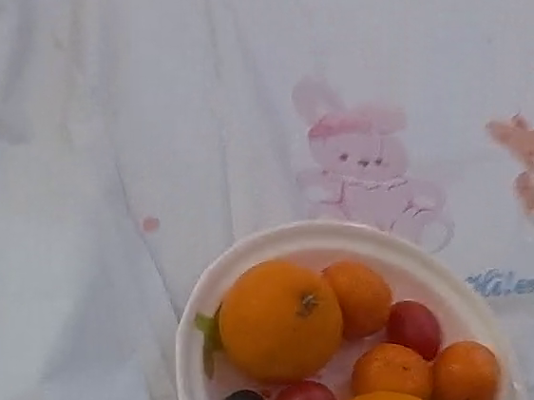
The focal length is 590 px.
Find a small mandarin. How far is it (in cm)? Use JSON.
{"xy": [361, 295], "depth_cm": 31.0}
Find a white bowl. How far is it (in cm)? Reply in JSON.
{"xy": [490, 333], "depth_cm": 32.7}
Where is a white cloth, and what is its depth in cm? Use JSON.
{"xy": [71, 208], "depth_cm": 33.1}
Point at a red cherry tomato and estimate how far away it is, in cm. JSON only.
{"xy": [412, 328], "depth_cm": 31.9}
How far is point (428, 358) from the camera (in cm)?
31.7
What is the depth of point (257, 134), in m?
0.405
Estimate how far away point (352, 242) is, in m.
0.352
